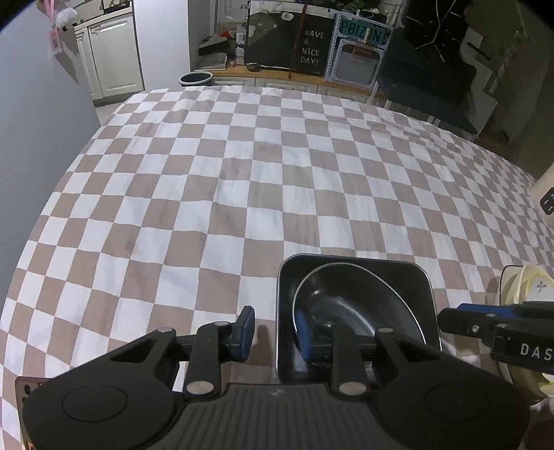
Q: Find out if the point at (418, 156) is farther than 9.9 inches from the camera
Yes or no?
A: Yes
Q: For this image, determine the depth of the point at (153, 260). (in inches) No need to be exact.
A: 9 inches
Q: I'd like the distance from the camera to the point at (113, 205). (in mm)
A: 258 millimeters
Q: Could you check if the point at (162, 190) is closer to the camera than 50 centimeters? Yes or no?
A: Yes
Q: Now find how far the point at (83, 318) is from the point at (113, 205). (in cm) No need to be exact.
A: 14 centimeters
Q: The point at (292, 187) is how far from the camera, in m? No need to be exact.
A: 0.30 meters
